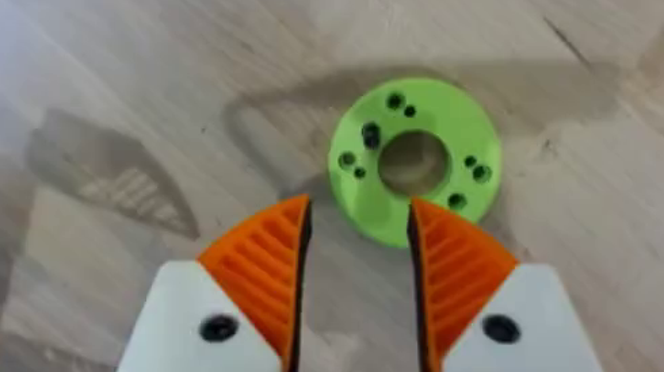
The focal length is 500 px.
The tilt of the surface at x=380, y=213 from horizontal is 2 degrees.
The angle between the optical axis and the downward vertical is 10 degrees.
